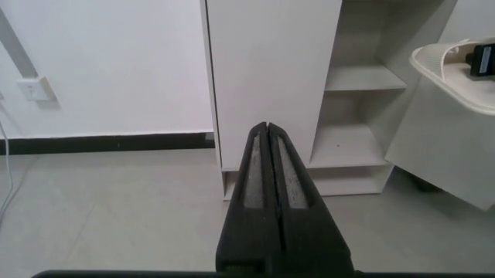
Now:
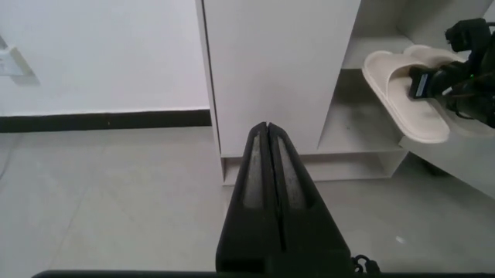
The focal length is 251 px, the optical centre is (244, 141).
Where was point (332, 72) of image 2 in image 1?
[318, 92]
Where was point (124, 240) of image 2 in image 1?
[129, 251]
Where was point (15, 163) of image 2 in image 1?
[29, 181]
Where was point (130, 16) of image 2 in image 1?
[145, 50]
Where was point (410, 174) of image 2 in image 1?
[400, 190]
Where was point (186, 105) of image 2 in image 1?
[191, 128]
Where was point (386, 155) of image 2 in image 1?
[375, 172]
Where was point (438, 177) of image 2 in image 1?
[427, 192]
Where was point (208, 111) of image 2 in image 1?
[210, 134]
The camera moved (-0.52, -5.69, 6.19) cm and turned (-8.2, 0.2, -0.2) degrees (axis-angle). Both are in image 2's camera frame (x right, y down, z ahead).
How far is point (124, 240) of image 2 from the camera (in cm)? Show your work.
Same point in image 1: (129, 251)
Lens distortion: small
With the camera's turn undone = (129, 251) rotated by (8.2, -0.2, 0.2) degrees = (133, 210)
Disparity in y = 210 − 240 = -30 px
Pixels from centre = 210 − 141 = 69 px
Depth = (focal length × move down − pixels from centre × move ahead) ÷ disparity = (251 × (-5.69) − 69 × 6.19) ÷ (-30) = (-1428.19 − 427.11) ÷ (-30) = -1855.3 ÷ (-30) = 61.8 cm
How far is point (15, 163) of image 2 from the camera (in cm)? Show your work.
Same point in image 1: (29, 181)
Lens distortion: small
With the camera's turn undone = (29, 181) rotated by (8.2, -0.2, 0.2) degrees = (30, 144)
Disparity in y = 144 − 163 = -19 px
Pixels from centre = 144 − 141 = 3 px
Depth = (focal length × move down − pixels from centre × move ahead) ÷ disparity = (251 × (-5.69) − 3 × 6.19) ÷ (-19) = (-1428.19 − 18.57) ÷ (-19) = -1446.76 ÷ (-19) = 76.1 cm
